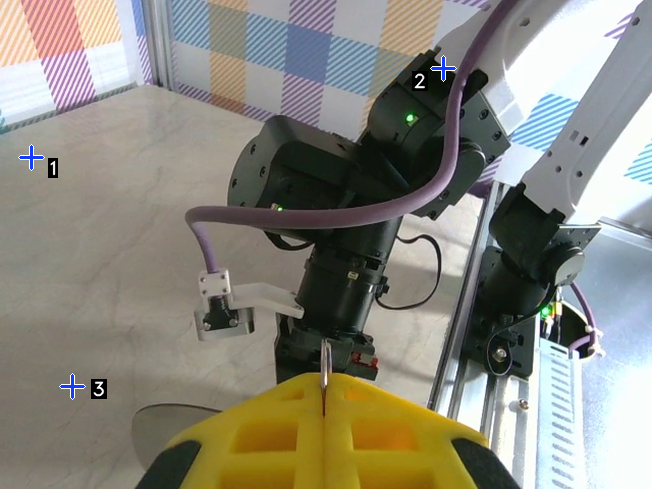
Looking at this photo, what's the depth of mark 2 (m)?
0.250 meters
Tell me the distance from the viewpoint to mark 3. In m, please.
0.333 meters
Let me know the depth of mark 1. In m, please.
0.575 meters
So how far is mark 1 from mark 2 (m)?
0.594 meters
